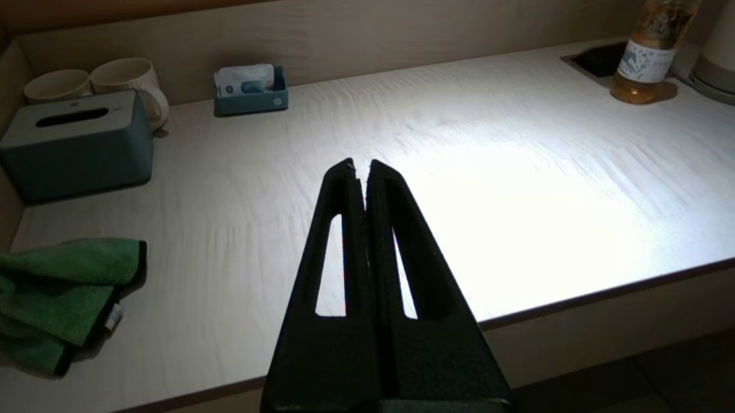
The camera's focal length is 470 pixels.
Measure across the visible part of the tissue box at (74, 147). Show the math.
True span ~ 12.8 cm
Edge pixels: (66, 100), (83, 194)
Span in pixels = sqrt((83 - 66)**2 + (194 - 100)**2) = 96 px
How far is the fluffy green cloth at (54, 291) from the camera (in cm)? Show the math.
True span ~ 11.3 cm
Edge pixels: (49, 246), (64, 371)
Span in pixels = sqrt((64 - 49)**2 + (371 - 246)**2) = 126 px
Depth = focal length * true span / span in pixels = 470 * 11.3 / 126 = 42.2 cm
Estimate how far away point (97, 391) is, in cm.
40.5
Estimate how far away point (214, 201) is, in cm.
59.3
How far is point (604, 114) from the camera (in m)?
0.704
